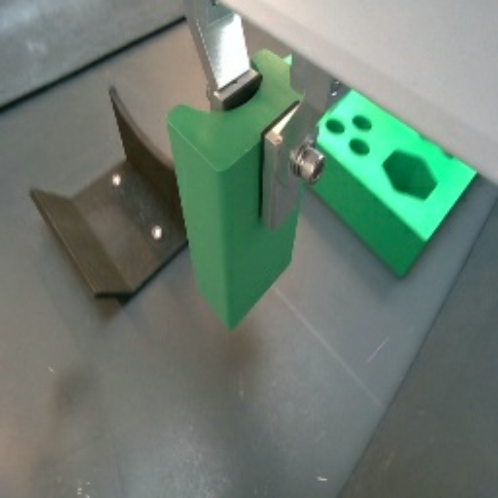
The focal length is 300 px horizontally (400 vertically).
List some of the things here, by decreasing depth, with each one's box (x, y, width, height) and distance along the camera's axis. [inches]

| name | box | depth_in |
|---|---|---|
| green block with holes | [313, 91, 162, 185] | 13.3 |
| black curved bracket | [31, 88, 156, 210] | 12.1 |

